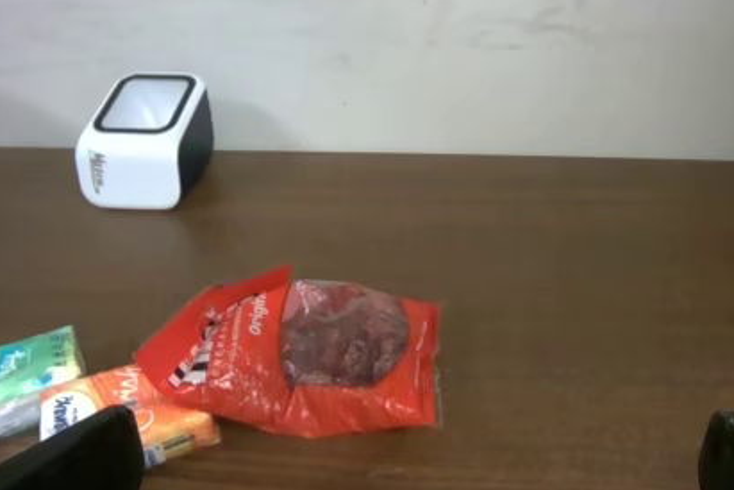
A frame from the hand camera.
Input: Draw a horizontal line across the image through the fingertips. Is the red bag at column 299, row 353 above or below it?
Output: above
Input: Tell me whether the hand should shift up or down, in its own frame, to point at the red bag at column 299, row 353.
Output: down
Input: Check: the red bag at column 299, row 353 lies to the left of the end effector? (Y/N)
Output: Y
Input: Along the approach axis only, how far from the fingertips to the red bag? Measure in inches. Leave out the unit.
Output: 7.1
